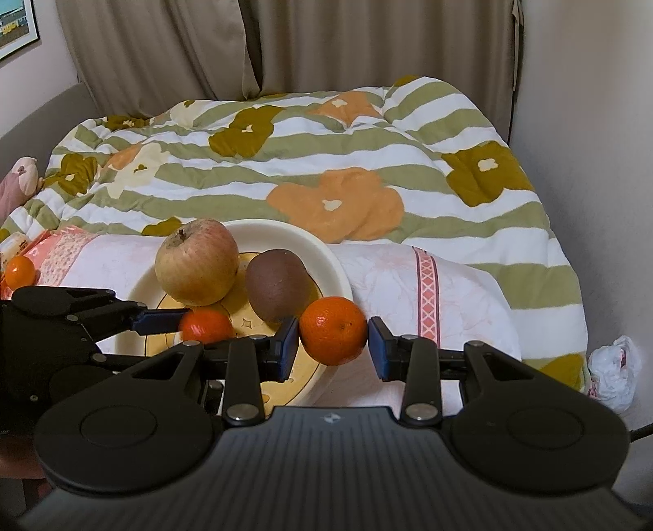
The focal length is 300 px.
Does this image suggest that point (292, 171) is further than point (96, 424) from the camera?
Yes

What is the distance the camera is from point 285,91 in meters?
1.164

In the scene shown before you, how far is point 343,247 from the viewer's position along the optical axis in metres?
0.302

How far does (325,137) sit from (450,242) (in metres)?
0.422

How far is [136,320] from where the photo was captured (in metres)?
0.168

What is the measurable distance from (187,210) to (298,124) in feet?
1.211

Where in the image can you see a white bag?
[611, 371]

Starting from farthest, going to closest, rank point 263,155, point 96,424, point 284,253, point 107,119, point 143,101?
1. point 143,101
2. point 107,119
3. point 263,155
4. point 284,253
5. point 96,424

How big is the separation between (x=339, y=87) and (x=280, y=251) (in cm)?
115.1

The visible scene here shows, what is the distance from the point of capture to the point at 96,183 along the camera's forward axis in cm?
84.6

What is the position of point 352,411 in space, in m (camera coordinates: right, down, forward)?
(0.005, 0.034, 0.059)

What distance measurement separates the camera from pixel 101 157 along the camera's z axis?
0.970 metres

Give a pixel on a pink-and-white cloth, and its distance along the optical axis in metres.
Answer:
[409,293], 0.244 metres

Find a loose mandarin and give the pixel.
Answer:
(18,271)

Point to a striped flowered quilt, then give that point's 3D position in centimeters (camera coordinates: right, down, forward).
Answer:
(326, 163), at (-0.8, -20.7, 70.3)

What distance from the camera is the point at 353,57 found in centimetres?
104.8

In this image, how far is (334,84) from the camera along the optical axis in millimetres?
1152

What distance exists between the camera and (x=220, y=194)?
690 millimetres

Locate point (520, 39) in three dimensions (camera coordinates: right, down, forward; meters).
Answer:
(0.722, -0.804, 0.769)

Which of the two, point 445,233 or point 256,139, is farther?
point 256,139

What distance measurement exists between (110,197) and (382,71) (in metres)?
1.118
